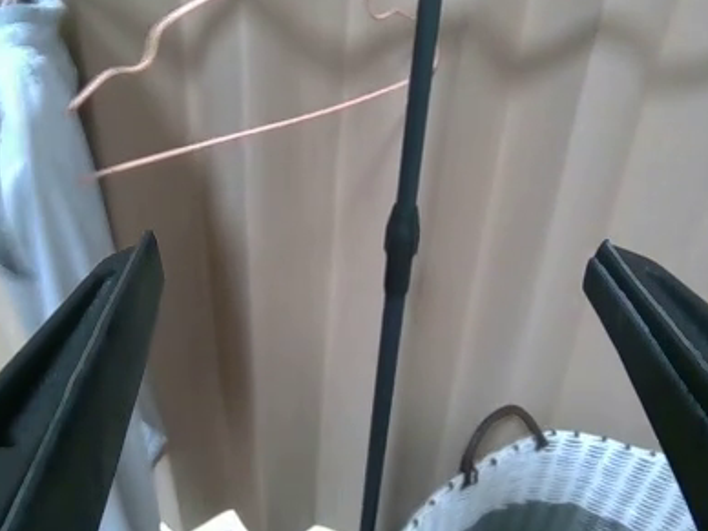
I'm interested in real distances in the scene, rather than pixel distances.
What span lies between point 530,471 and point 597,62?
520 millimetres

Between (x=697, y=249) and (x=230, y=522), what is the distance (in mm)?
926

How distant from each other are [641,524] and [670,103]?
1.852ft

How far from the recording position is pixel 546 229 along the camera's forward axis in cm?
71.6

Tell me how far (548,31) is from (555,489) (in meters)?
0.59

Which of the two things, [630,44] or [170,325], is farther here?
[170,325]

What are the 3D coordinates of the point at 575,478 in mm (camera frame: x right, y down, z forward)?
(301, 290, 800)

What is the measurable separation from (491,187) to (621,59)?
0.590 feet

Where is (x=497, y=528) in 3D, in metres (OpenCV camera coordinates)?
(0.208, 0.382, 0.851)

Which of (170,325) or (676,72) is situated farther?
(170,325)

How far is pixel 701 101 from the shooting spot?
65.0cm

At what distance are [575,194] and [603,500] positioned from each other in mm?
439

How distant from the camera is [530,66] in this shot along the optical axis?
612 mm

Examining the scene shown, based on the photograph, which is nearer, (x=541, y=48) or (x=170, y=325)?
(x=541, y=48)

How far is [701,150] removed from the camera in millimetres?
679

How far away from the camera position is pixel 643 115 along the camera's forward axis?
25.72 inches

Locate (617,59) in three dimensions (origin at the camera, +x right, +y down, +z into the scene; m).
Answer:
(0.269, -0.210, 0.618)

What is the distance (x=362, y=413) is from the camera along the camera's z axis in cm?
92.2

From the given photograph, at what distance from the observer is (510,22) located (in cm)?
58.6

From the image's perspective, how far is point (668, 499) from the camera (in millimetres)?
786

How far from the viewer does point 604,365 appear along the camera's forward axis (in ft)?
2.74
